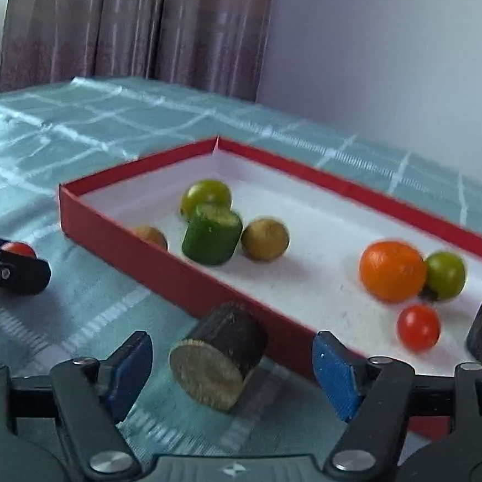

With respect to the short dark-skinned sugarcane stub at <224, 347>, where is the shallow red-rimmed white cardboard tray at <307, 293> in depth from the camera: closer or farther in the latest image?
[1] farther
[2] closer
[1] farther
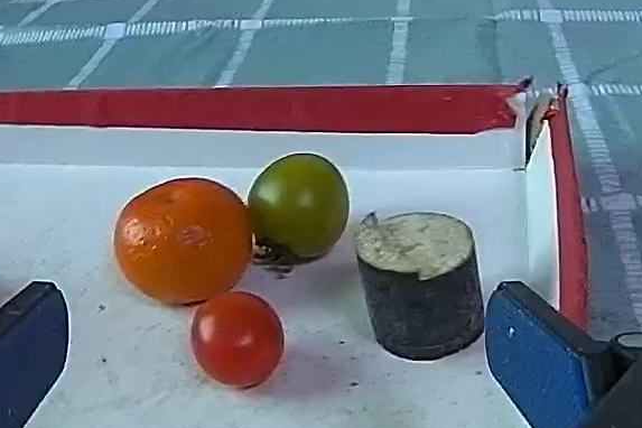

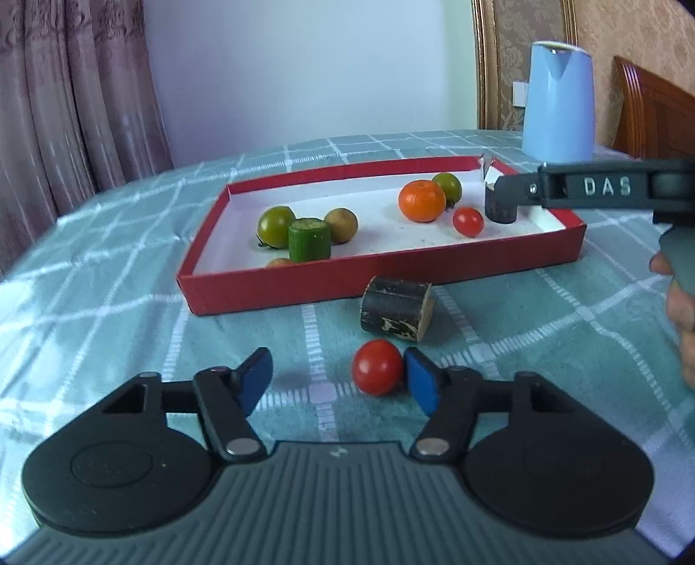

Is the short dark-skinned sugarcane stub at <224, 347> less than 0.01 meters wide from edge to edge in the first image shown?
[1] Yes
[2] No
[2] No
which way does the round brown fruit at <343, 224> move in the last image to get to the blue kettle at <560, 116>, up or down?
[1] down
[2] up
[2] up
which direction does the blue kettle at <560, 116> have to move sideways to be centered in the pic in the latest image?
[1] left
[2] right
[1] left
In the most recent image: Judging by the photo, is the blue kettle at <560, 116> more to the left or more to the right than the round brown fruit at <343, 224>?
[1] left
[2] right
[2] right
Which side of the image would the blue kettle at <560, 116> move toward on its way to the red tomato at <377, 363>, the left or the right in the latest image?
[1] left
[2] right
[1] left
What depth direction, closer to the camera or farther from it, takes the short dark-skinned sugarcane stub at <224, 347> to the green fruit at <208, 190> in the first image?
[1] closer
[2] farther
[2] farther
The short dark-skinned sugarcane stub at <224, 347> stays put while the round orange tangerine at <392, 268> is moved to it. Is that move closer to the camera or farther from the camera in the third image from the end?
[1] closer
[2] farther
[1] closer
